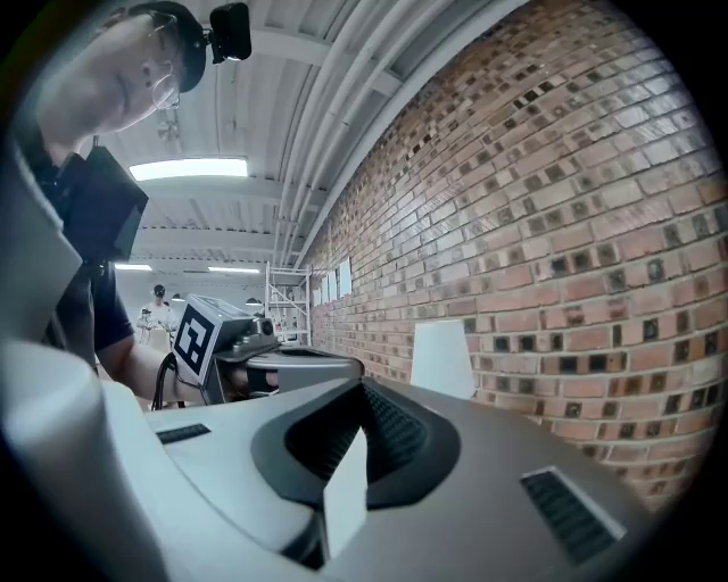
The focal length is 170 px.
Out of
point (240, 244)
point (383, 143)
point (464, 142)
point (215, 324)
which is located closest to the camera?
point (215, 324)

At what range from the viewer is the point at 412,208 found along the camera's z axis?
73.7 centimetres

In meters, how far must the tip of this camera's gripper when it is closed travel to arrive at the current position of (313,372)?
0.048

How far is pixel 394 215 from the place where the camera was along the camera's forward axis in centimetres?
85.3

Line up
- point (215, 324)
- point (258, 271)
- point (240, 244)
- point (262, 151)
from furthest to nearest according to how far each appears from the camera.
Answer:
point (258, 271) → point (240, 244) → point (262, 151) → point (215, 324)

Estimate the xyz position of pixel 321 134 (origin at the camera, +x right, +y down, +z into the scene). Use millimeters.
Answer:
(-316, -1186, 1034)

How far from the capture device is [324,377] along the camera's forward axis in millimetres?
137

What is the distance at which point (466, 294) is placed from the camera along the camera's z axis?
51.5 cm

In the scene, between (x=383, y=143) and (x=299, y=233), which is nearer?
(x=383, y=143)

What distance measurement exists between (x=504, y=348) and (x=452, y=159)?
694mm

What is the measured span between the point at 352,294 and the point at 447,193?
89.2cm

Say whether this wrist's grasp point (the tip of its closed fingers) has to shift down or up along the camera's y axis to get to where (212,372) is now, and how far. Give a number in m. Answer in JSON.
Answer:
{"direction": "down", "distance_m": 0.020}

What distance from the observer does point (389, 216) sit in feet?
2.914

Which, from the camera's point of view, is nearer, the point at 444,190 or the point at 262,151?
the point at 444,190

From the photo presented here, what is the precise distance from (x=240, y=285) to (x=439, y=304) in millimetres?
4770

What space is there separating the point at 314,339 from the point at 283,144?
2.369m

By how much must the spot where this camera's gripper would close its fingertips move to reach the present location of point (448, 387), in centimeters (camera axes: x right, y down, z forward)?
(19.3, 15.8, 21.2)

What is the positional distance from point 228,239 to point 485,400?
4.098m

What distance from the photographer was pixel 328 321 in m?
1.721

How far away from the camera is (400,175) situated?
31.51 inches

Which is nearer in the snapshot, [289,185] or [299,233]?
[289,185]

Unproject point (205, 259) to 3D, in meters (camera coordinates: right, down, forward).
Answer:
(-3.911, -0.733, 3.359)

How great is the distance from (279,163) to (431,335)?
2.361 m

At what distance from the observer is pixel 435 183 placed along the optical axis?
617 millimetres

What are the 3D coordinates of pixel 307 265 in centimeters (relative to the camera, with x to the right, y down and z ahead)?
(-82.8, -35.9, 250.8)

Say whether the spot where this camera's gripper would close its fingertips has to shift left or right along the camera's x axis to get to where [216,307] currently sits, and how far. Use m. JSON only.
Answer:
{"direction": "left", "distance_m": 0.144}

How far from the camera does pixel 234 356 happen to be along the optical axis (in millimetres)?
122
